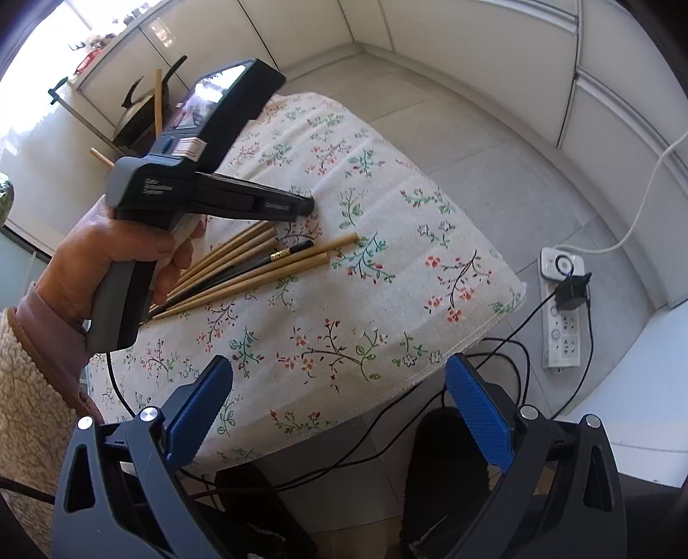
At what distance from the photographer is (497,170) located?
496mm

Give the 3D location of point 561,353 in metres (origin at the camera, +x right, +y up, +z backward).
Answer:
(0.360, -0.112, -0.306)

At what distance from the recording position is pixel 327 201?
0.252 metres

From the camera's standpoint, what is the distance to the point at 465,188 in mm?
506

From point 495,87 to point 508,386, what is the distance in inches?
26.52

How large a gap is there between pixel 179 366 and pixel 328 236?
20.5 centimetres

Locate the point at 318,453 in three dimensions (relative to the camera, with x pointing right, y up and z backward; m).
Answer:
(-0.038, -0.304, -0.406)

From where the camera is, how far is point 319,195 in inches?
10.15

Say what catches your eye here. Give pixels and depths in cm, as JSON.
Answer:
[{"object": "floral tablecloth", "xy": [365, 301], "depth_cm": 19.9}]

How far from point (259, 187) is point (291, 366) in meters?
0.133

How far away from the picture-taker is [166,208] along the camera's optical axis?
0.109m

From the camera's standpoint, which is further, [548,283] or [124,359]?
[548,283]

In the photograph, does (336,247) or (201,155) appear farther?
(336,247)

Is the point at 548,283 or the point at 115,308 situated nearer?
the point at 115,308

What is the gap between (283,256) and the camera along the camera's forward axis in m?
0.239

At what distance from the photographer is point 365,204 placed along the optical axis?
0.771 ft

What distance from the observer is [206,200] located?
12.4 centimetres

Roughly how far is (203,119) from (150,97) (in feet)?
3.350
